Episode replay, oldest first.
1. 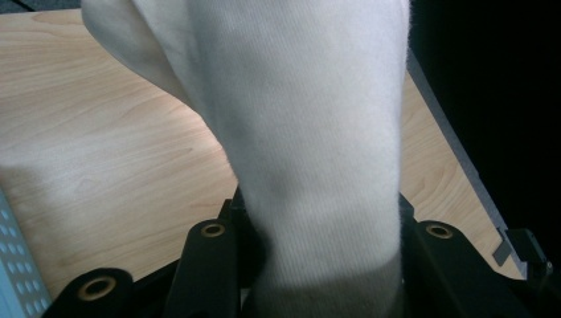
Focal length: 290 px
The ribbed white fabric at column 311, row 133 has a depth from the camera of 6 cm.
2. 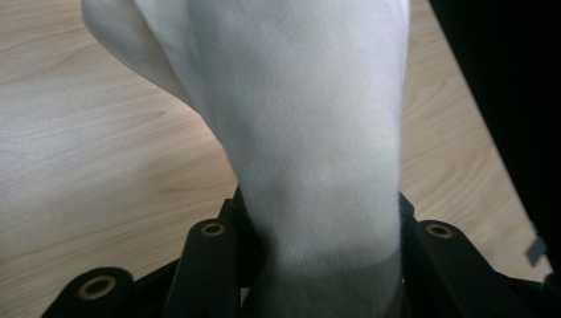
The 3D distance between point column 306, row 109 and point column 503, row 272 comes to 42 cm.
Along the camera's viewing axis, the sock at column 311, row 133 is 6 cm out.
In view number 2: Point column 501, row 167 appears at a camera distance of 39 cm.
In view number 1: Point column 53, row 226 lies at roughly 25 cm from the camera.
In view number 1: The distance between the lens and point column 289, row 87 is 6 cm.
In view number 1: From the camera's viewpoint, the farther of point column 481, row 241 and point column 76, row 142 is point column 481, row 241.
